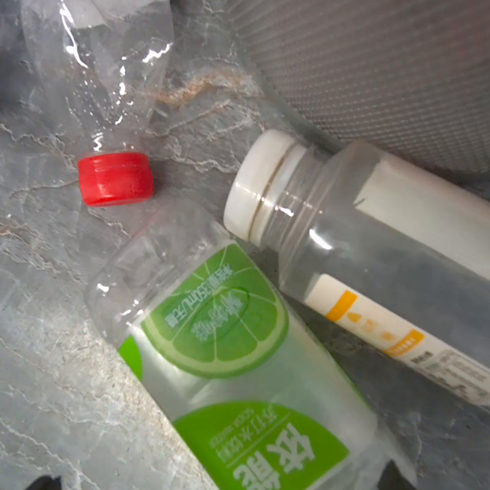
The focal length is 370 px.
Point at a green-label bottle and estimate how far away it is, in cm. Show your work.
Location: (232, 378)
Opposite edges: (205, 469), (341, 368)
Size in the image = √((341 - 205)² + (469 - 368)²) = 169 px
Real size ≈ 5.5 cm
Distance from the camera = focal length · real size / size in the image = 370 · 5.5 / 169 = 12.0 cm
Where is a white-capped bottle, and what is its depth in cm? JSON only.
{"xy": [427, 289], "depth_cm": 11.2}
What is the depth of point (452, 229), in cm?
11.2
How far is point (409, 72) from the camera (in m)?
0.10
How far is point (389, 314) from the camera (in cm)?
11.6
